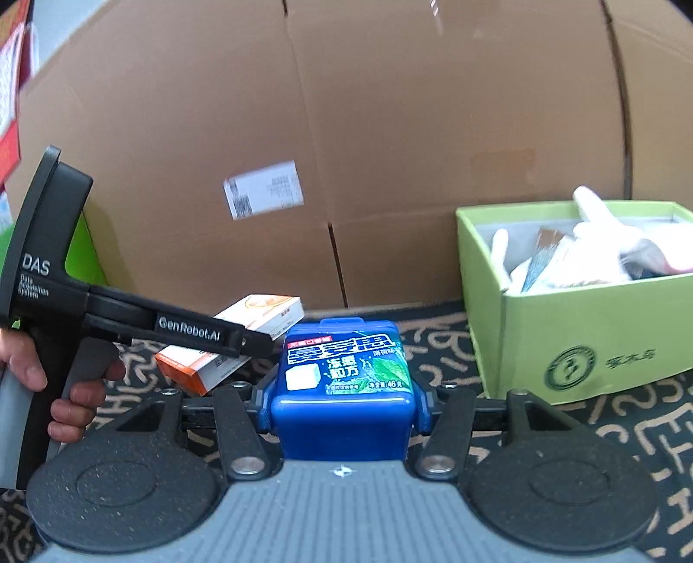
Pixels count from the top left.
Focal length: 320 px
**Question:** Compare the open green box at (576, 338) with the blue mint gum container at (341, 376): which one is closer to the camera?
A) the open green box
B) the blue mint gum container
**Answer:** B

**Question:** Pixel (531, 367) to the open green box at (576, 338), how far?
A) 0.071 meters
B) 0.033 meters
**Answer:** B

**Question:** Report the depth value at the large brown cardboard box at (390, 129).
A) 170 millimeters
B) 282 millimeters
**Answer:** B

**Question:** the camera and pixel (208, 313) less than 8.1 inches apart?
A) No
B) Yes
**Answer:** A

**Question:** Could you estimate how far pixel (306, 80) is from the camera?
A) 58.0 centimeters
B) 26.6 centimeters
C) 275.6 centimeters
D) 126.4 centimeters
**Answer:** B

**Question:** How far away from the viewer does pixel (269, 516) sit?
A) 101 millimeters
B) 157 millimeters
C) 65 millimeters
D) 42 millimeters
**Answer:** D

